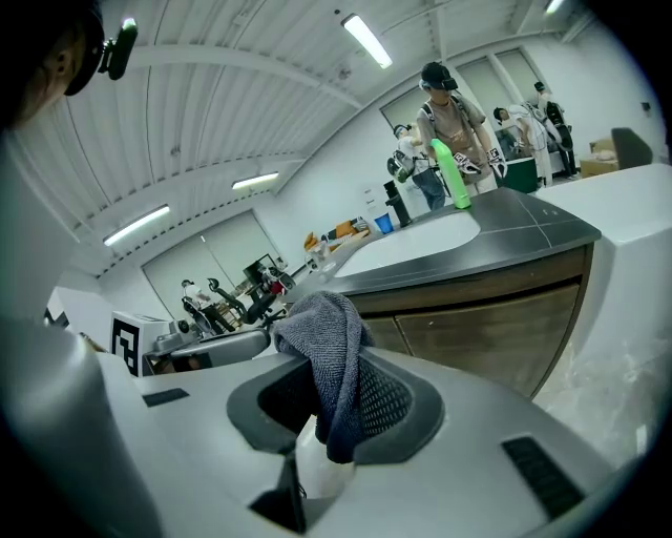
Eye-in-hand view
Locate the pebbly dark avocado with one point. No pebbly dark avocado in view, so I can't say.
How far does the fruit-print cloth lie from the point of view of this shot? I can't find the fruit-print cloth in this picture.
